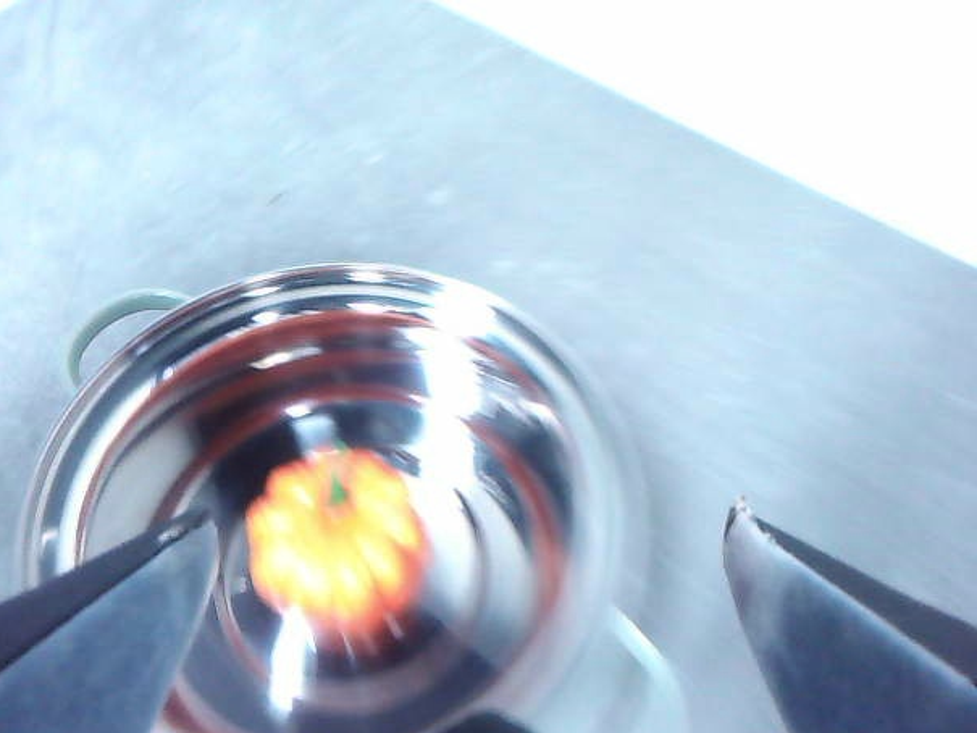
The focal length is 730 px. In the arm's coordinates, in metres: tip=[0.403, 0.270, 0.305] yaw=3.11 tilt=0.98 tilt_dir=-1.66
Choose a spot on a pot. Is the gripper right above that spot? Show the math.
Pot: at (485, 406)
Spot straight below the gripper: (421, 721)
Offset right in the picture: about 0.024 m
Offset up in the picture: about 0.140 m
Picture right, in the arm's axes = (cos(yaw), sin(yaw)) = (cos(3.11), sin(3.11)) = (-1.000, 0.032)
Picture up, in the arm's axes = (-sin(yaw), cos(yaw)) = (-0.032, -1.000)
Move = offset right * picture right + offset up * picture up = 0.024 * (-1.000, 0.032) + 0.140 * (-0.032, -1.000) = (-0.028, -0.139) m
New position = tip + move = (0.403, 0.270) + (-0.028, -0.139) = (0.375, 0.131) m
Length of the move = sqrt((-0.028)^2 + (-0.139)^2) = 0.142 m
Lined up (within 0.02 m)? 0.142 >= 0.02, so no
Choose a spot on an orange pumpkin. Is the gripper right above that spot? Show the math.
Orange pumpkin: at (338, 541)
Spot straight below the gripper: (421, 721)
Offset right in the picture: about -0.039 m
Offset up in the picture: about 0.065 m
Picture right, in the arm's axes = (cos(yaw), sin(yaw)) = (cos(3.11), sin(3.11)) = (-1.000, 0.032)
Picture up, in the arm's axes = (-sin(yaw), cos(yaw)) = (-0.032, -1.000)
Move = offset right * picture right + offset up * picture up = -0.039 * (-1.000, 0.032) + 0.065 * (-0.032, -1.000) = (0.037, -0.066) m
New position = tip + move = (0.403, 0.270) + (0.037, -0.066) = (0.440, 0.204) m
Length of the move = sqrt(0.037^2 + (-0.066)^2) = 0.076 m
Lined up (within 0.02 m)? 0.076 >= 0.02, so no
